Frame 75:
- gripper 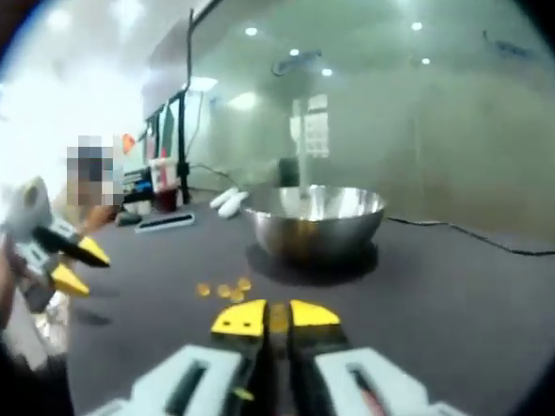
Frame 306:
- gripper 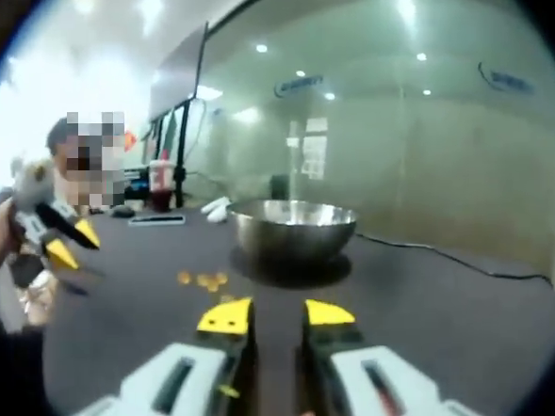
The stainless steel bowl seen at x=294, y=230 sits 20.5 cm from the camera.
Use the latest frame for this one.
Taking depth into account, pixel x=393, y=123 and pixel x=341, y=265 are 42.6 cm apart.
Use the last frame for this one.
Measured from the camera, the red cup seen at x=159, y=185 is 60.2 cm away.
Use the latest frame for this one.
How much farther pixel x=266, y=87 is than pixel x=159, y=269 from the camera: 54.3 cm.
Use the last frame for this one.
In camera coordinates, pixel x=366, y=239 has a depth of 46.7 cm.
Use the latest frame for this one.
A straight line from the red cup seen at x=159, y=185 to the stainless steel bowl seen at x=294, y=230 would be 59.2 cm long.
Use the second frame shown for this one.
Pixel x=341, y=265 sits 31.1 cm from the camera.
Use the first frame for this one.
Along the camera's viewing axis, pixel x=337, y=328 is 7.4 cm out.
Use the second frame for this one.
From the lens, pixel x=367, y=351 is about 5.2 cm away.
